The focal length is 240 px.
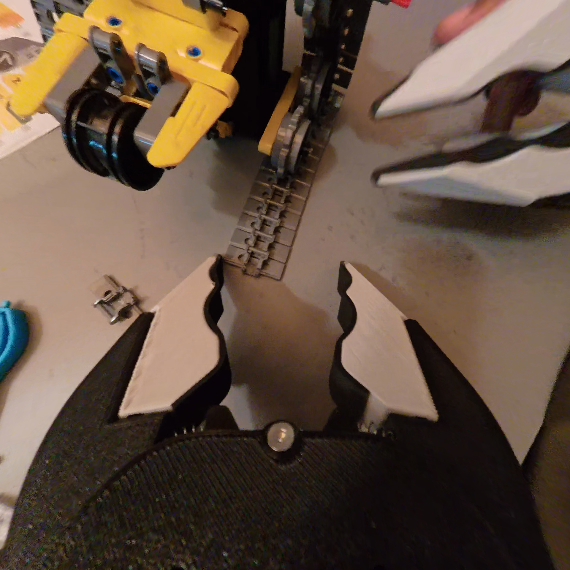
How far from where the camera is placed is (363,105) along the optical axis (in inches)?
7.80

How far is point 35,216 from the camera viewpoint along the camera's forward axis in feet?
0.46

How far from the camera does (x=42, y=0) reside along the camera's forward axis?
0.11 m

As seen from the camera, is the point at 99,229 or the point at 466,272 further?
the point at 466,272

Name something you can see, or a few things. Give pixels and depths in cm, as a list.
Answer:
- table (416, 293): 16.5 cm
- grey track (271, 228): 15.6 cm

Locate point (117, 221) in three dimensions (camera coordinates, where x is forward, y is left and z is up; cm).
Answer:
(14.8, 10.4, 3.9)

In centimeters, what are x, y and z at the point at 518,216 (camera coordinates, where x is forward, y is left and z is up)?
(19.3, -18.9, 5.5)

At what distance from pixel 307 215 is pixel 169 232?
92mm

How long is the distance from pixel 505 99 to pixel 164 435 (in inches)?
8.66

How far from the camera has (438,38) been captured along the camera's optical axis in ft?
0.35

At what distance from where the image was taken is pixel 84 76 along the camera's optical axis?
8.5cm

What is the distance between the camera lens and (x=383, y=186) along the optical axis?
181 millimetres

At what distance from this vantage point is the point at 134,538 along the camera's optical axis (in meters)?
0.04

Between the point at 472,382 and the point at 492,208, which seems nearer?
the point at 472,382

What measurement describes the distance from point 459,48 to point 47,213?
0.21 m

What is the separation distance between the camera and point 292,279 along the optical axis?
0.15 meters

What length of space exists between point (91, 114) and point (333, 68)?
0.15m

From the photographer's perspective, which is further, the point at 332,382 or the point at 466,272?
the point at 466,272
